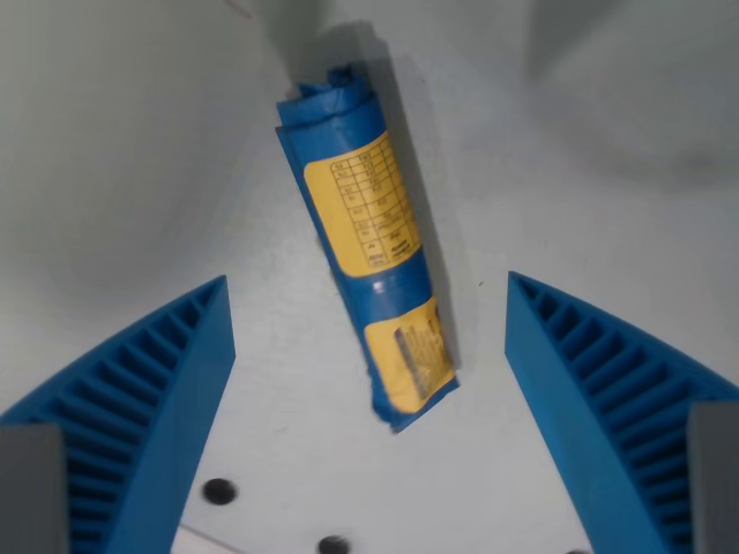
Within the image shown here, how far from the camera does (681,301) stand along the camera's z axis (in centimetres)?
30.7

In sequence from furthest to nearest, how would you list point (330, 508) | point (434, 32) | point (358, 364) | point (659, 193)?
point (330, 508)
point (358, 364)
point (659, 193)
point (434, 32)

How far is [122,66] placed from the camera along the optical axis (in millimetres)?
254

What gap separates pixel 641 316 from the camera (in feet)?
1.017

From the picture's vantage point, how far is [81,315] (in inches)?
11.75

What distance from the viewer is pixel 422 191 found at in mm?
280

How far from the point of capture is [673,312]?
1.015 feet

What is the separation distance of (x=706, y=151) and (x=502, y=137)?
81 millimetres

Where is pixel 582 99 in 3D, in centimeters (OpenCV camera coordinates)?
(7.9, -7.0, 26.6)

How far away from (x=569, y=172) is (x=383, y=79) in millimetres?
83

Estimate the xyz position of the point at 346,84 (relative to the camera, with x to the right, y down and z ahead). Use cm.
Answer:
(-0.9, -6.8, 23.7)

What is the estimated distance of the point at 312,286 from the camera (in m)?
0.295

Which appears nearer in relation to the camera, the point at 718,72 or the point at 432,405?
the point at 718,72

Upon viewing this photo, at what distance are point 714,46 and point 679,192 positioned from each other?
0.056 meters

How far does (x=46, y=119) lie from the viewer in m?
0.261

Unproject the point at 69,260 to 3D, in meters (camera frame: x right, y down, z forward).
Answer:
(-0.124, -0.010, 0.287)

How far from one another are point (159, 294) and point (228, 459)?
0.092 metres

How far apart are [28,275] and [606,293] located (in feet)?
0.799

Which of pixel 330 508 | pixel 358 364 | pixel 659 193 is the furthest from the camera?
pixel 330 508

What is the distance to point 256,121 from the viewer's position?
265mm

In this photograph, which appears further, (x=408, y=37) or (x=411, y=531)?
(x=411, y=531)

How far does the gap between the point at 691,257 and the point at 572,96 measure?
0.090 meters

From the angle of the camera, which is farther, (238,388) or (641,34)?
(238,388)
